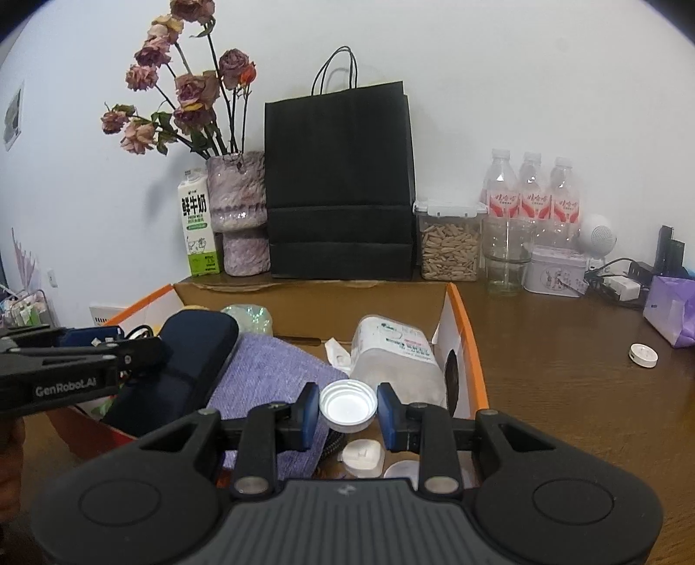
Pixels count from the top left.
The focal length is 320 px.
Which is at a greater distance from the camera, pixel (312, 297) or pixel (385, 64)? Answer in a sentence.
Comparing how far pixel (312, 297) and pixel (385, 64) are from the camera, the farther is pixel (385, 64).
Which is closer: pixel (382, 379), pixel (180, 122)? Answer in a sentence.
Of pixel (382, 379) and pixel (180, 122), the camera is closer to pixel (382, 379).
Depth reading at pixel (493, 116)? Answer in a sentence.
The camera is separated from pixel (493, 116) by 46.2 cm.
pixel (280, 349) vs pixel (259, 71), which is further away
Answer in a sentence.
Depth comparison of pixel (280, 349) and pixel (259, 71): the farther is pixel (259, 71).
